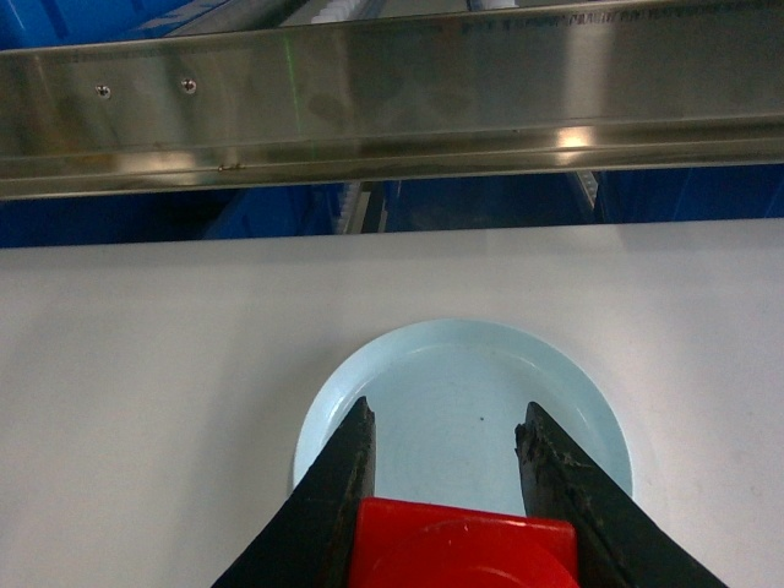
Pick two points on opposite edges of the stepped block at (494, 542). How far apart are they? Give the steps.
True size ≈ 3.1 cm
Edge pixels: (355, 542), (575, 542)
Size in the image = 575 - 355 = 220 px
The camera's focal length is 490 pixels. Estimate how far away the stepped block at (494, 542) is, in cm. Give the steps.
Depth = focal length × true size / size in the image = 490 × 3.1 / 220 = 6.9 cm
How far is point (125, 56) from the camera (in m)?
0.291
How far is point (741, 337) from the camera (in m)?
0.331
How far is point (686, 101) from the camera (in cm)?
29.2
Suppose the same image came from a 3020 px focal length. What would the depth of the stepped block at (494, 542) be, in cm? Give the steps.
Depth = focal length × true size / size in the image = 3020 × 3.1 / 220 = 42.6 cm
